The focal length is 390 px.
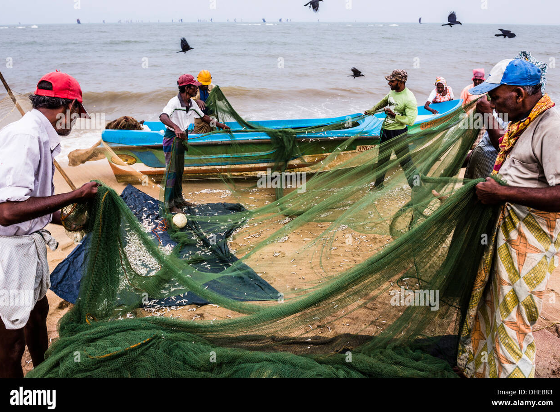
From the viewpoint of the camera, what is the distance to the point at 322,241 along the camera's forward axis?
128 inches

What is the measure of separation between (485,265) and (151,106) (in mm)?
14907

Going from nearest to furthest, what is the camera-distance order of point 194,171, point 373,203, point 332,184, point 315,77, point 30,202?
1. point 30,202
2. point 373,203
3. point 332,184
4. point 194,171
5. point 315,77

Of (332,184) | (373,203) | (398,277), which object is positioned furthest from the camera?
(332,184)

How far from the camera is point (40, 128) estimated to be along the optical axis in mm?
2104

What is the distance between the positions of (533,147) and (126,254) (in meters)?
2.60

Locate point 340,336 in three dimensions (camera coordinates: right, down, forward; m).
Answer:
(0.43, 0.93, 2.78)

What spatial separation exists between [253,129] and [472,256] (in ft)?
13.8

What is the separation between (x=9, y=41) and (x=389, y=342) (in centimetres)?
4582

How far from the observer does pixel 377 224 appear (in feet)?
10.4

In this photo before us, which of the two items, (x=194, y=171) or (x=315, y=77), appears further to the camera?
(x=315, y=77)

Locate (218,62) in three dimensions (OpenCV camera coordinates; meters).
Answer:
(-4.13, -9.62, 25.84)

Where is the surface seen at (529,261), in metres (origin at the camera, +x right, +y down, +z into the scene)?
(1.37, 0.30, 2.12)

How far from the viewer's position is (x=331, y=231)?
3.07m

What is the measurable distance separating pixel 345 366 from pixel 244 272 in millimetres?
1428

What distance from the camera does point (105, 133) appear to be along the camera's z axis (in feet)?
22.4

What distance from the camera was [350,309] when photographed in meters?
2.52

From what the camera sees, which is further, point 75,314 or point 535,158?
point 75,314

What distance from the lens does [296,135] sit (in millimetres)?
6000

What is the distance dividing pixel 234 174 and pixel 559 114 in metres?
5.13

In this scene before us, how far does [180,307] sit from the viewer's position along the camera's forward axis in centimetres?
369

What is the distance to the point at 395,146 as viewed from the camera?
154 inches
